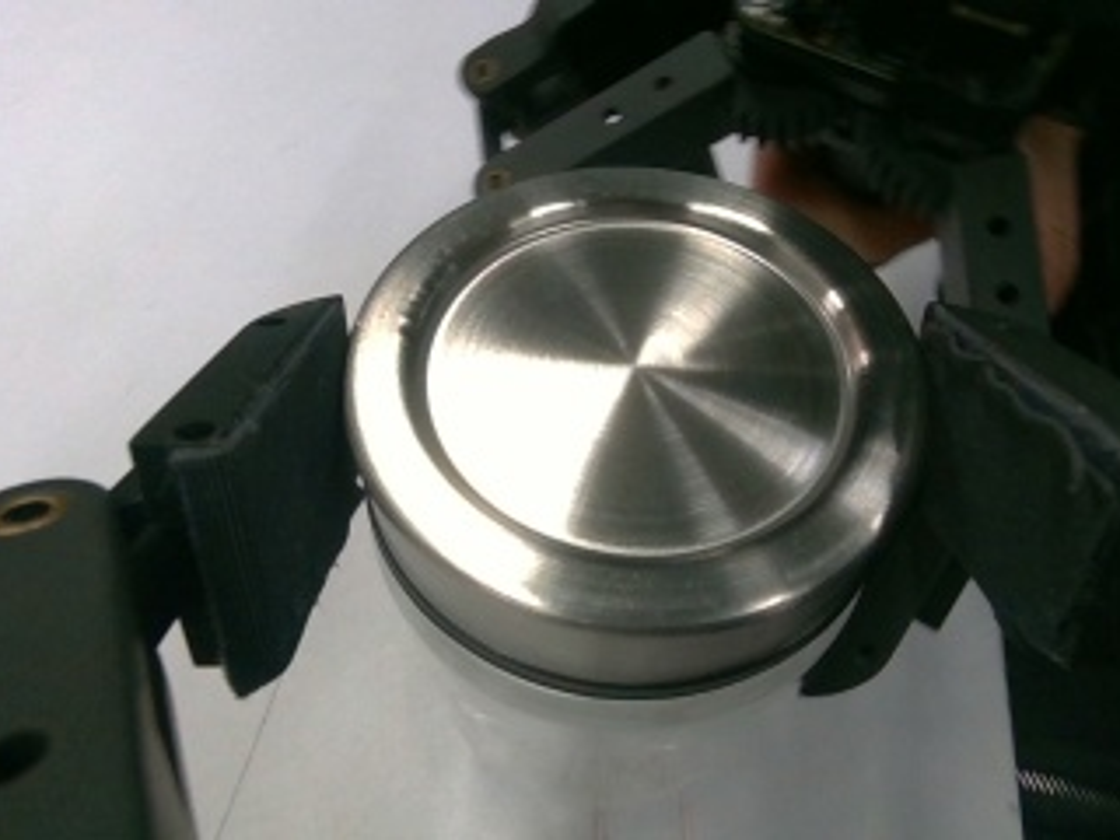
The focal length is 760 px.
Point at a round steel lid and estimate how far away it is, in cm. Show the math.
Pixel: (638, 390)
Endpoints: (351, 432), (918, 432)
Apparent size = 918 - 351 = 567 px
Physical size ≈ 6.5 cm
Depth = focal length × physical size / apparent size = 760 × 6.5 / 567 = 8.7 cm
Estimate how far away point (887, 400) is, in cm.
9.0
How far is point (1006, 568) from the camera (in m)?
0.083
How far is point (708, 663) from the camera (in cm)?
8.0
